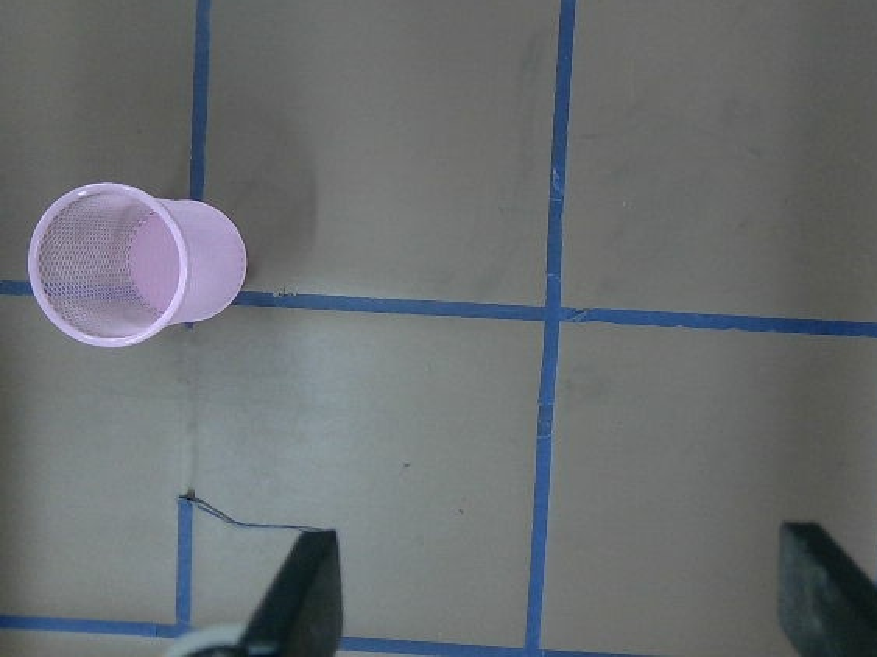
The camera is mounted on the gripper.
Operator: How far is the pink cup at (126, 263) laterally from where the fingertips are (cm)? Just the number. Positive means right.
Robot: -26.8
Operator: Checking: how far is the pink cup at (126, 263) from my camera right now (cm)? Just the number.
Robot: 49.2
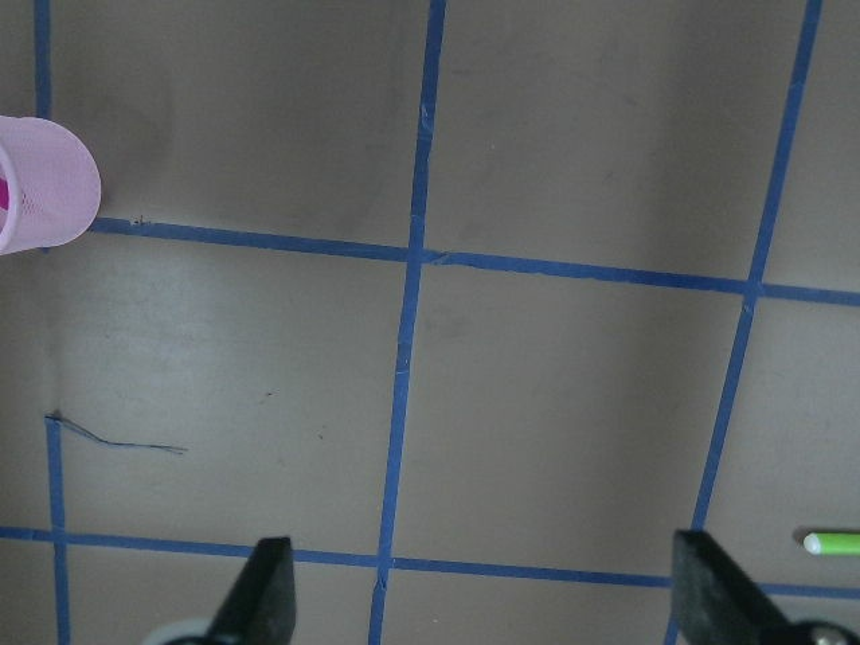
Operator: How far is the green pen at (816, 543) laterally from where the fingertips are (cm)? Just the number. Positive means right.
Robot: 28.5
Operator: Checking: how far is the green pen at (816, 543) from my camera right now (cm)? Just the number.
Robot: 48.3
